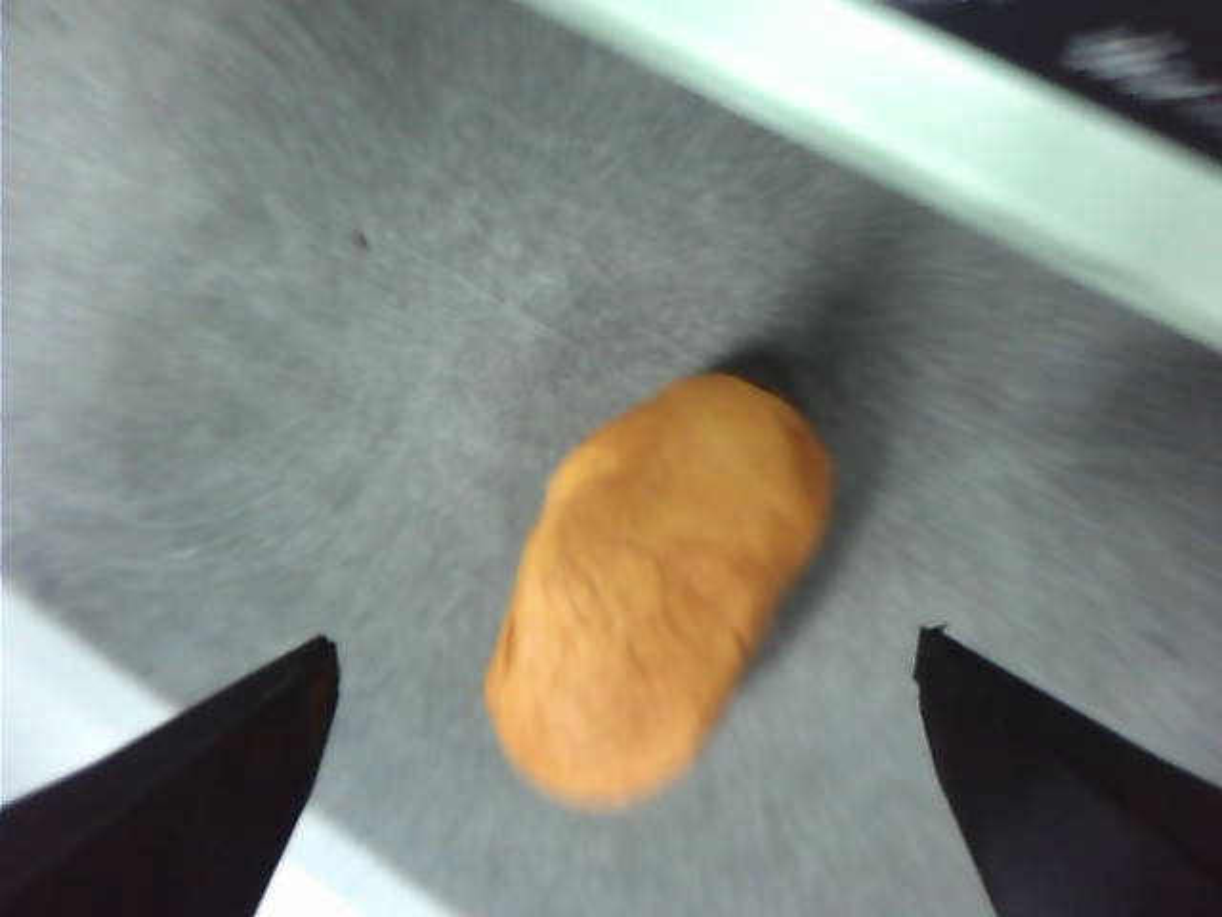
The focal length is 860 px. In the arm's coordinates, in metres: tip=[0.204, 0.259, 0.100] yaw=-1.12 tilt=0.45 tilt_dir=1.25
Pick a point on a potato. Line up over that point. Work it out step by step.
Potato: at (659, 583)
Where the gripper would land: (689, 610)
Error right in the picture ≈ -0.005 m
Error up in the picture ≈ 0.005 m
Picture right, in the arm's axes = (cos(yaw), sin(yaw)) = (cos(-1.12), sin(-1.12)) = (0.436, -0.900)
Picture up, in the arm's axes = (-sin(yaw), cos(yaw)) = (0.900, 0.436)
Move = error right × picture right + error up × picture up = -0.005 × (0.436, -0.900) + 0.005 × (0.900, 0.436) = (0.002, 0.007) m
New position = tip + move = (0.204, 0.259) + (0.002, 0.007) = (0.206, 0.266) m
Length of the move = √(0.002² + 0.007²) = 0.007 m
Lined up to begin with (within 0.02 m)? 0.007 < 0.02, so yes
